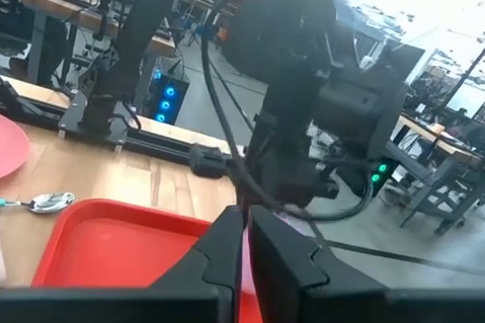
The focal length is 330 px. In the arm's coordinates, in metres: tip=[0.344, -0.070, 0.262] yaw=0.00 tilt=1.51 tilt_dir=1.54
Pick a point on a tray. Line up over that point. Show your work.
Tray: pixel (118, 241)
Going straight down, the gripper lands: below the image
Error right in the image: about -0.053 m
Error up in the image: about 0.282 m
Image right, in the arm's axes = (cos(yaw), sin(yaw)) = (cos(0.00), sin(0.00)) = (1.000, 0.000)
Image up, in the arm's axes = (-sin(yaw), cos(yaw)) = (0.000, 1.000)
Move = error right * image right + error up * image up = -0.053 * (1.000, 0.000) + 0.282 * (0.000, 1.000) = (-0.053, 0.282) m
Target = tip + move = (0.344, -0.070) + (-0.053, 0.282) = (0.291, 0.212) m
Length of the move = sqrt((-0.053)^2 + 0.282^2) = 0.287 m
Already lined up (within 0.02 m)? 0.287 >= 0.02, so no
